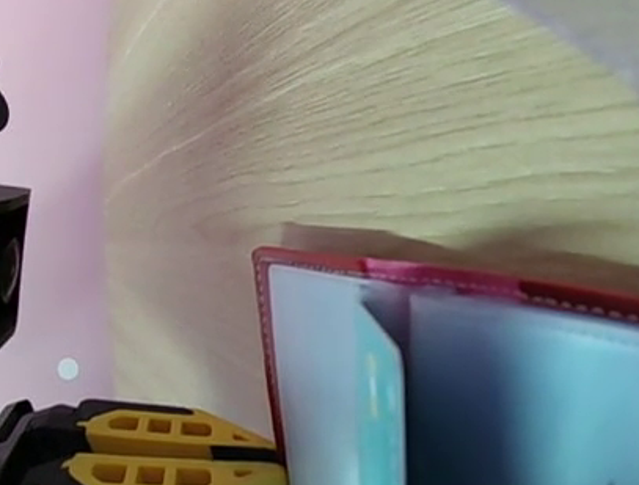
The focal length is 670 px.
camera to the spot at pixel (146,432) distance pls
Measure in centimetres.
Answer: Close to 19.1 centimetres.
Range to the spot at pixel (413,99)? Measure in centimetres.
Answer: 12.8 centimetres from the camera.
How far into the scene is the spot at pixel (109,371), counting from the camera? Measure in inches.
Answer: Its depth is about 25.1 inches.
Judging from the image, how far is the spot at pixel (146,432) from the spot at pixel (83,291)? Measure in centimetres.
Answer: 47.1 centimetres or so.
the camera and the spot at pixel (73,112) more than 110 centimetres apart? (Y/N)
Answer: N.
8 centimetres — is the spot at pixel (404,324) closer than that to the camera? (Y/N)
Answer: N.
